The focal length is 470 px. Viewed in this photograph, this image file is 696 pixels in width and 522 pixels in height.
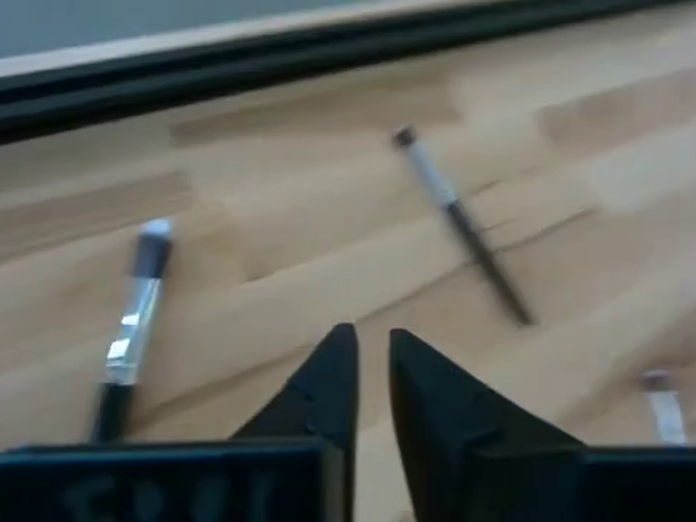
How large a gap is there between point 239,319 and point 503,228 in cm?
16.3

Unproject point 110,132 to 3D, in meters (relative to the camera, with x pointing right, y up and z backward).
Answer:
(-0.114, 0.062, -0.221)

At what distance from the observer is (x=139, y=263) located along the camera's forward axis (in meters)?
0.212

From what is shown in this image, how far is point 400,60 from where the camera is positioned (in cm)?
28.6

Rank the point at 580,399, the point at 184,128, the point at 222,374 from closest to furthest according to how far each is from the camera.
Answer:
the point at 222,374 < the point at 184,128 < the point at 580,399

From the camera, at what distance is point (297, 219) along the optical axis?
24.2 centimetres

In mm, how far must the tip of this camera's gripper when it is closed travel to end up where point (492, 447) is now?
53

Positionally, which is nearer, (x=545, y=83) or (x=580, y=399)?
(x=580, y=399)

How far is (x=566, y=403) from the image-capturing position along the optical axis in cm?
26.7

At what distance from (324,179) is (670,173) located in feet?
0.851

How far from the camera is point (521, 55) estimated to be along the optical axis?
319mm

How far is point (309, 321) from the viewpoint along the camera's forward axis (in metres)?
0.231

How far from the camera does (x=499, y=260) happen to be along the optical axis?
27.5 cm

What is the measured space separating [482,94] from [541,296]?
13.1 cm

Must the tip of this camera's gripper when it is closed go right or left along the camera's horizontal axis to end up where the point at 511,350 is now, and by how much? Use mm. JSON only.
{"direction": "right", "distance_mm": 84}

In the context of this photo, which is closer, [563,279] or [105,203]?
[105,203]

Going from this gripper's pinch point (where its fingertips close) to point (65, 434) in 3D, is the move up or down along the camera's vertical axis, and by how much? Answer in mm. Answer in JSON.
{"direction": "down", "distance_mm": 51}

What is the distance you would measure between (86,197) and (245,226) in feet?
0.240

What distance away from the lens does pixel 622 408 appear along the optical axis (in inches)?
10.97

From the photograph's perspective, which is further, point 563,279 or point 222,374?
point 563,279

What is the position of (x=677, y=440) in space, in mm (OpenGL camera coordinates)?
(200, -109, -286)

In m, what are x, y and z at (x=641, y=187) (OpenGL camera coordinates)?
(0.202, 0.050, -0.326)

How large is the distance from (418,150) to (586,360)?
158 millimetres

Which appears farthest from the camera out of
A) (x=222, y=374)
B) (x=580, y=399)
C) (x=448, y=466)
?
(x=580, y=399)

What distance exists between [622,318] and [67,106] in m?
0.327

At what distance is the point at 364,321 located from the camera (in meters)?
0.240

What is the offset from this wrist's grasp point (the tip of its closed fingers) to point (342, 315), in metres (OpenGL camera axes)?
(-0.010, -0.007, -0.127)
